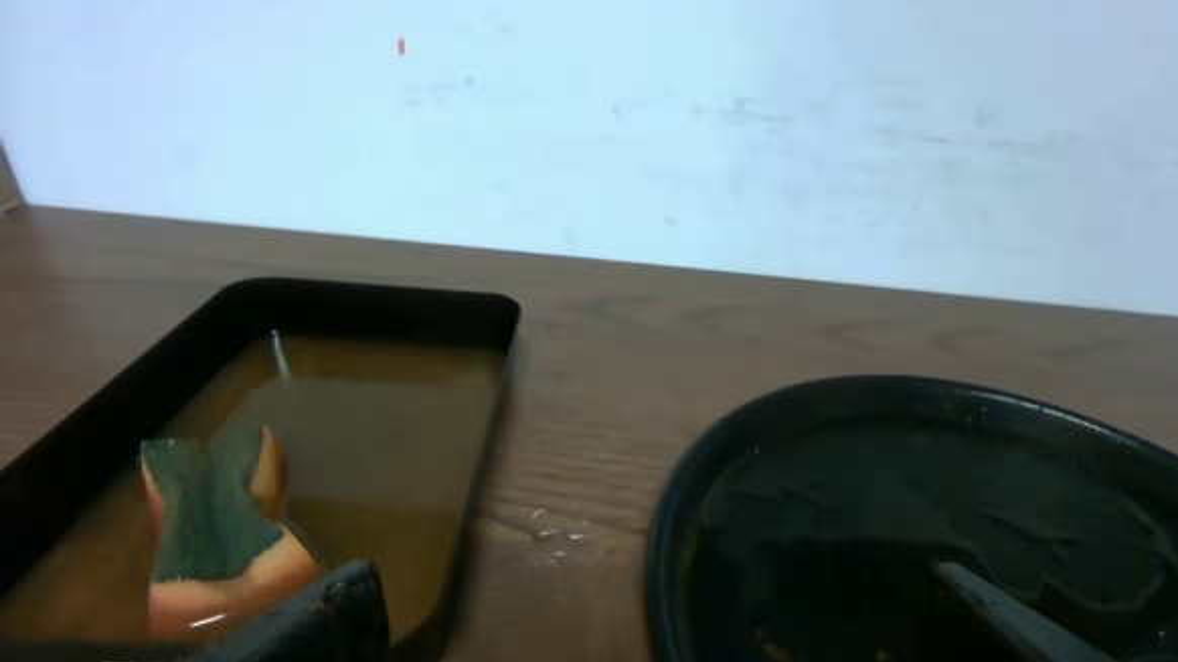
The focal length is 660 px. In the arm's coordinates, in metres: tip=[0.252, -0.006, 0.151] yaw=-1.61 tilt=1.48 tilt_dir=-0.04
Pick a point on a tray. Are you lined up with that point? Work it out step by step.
Tray: pixel (55, 478)
Going straight down, the gripper lands: below the image
Gap right in the image ≈ -0.246 m
Gap up in the image ≈ 0.151 m
Image right, in the arm's axes = (cos(yaw), sin(yaw)) = (cos(-1.61), sin(-1.61)) = (-0.039, -0.999)
Image up, in the arm's axes = (-sin(yaw), cos(yaw)) = (0.999, -0.039)
Move = gap right · image right + gap up · image up = -0.246 · (-0.039, -0.999) + 0.151 · (0.999, -0.039) = (0.160, 0.240) m
Goal = tip + move = (0.252, -0.006) + (0.160, 0.240) = (0.412, 0.234) m
Distance to move = √(0.160² + 0.240²) = 0.288 m
Lined up (within 0.02 m)? 0.288 ≥ 0.02, so no
